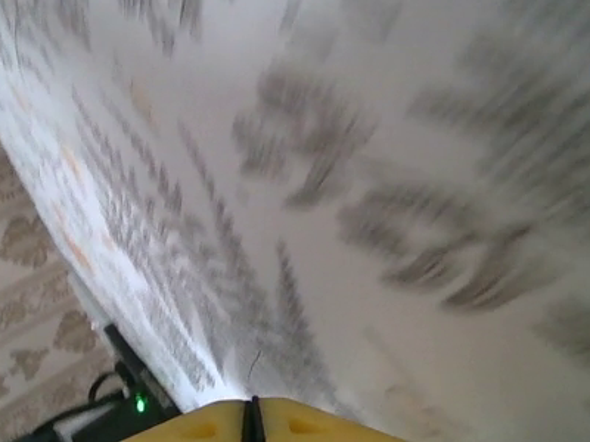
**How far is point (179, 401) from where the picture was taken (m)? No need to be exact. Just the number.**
0.35

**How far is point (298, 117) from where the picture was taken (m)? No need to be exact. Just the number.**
0.07

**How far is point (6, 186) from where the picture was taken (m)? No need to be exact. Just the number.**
0.58

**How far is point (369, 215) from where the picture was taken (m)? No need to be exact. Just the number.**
0.07

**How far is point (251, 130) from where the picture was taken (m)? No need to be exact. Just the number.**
0.08

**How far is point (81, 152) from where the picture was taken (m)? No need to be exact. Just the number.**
0.19

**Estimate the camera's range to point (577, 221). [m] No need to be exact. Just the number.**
0.04

